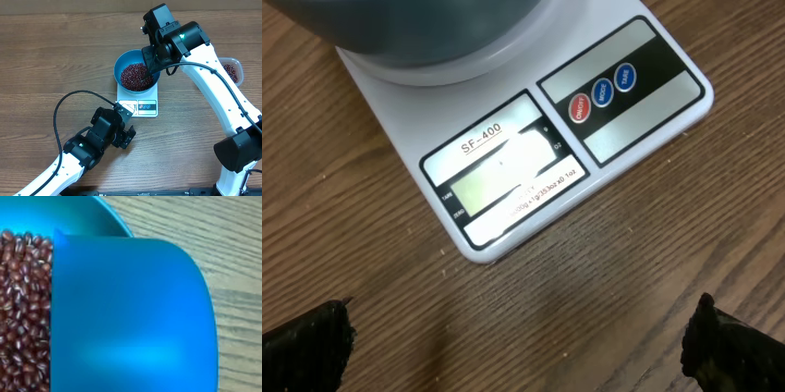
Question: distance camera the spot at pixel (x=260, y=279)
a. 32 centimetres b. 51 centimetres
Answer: a

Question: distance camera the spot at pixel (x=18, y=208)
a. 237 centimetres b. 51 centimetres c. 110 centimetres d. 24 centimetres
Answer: d

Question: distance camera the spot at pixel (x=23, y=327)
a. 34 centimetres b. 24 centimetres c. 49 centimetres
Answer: b

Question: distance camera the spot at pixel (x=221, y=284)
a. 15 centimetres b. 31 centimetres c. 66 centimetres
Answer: b

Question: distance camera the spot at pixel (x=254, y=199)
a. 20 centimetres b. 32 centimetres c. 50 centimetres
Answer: b

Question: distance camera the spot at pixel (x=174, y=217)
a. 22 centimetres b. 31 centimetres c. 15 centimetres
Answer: b

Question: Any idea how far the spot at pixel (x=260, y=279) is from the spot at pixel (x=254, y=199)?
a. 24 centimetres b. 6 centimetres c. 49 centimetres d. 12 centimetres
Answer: b

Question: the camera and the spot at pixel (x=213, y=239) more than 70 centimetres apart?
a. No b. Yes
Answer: a

